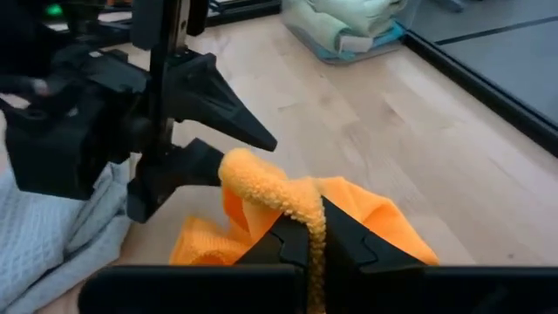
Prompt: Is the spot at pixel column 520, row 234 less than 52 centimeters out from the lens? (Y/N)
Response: Y

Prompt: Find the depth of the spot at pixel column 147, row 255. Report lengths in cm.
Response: 25.0 centimeters from the camera.

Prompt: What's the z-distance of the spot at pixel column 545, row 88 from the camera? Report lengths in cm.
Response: 170.7 centimeters from the camera.

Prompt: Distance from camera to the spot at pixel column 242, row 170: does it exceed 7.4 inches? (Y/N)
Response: N

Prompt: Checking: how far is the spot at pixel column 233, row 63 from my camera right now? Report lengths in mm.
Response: That's 472 millimeters.

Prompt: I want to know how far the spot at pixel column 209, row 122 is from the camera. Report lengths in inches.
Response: 7.2 inches from the camera.

